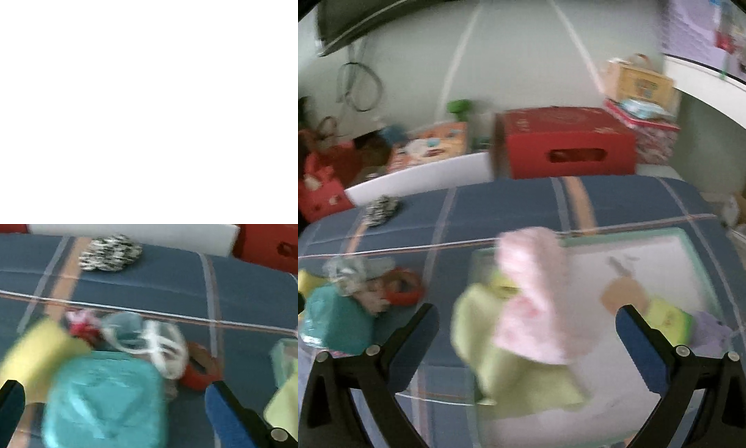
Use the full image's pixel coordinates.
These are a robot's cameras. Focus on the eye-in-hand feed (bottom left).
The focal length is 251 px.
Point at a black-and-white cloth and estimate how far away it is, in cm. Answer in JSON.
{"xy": [110, 251], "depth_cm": 34.9}
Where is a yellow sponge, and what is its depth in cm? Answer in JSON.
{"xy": [37, 354], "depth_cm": 16.6}
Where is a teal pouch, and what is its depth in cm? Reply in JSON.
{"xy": [106, 414], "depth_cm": 15.7}
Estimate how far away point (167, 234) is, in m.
0.435
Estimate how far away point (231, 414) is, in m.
0.081
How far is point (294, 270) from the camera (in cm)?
47.8
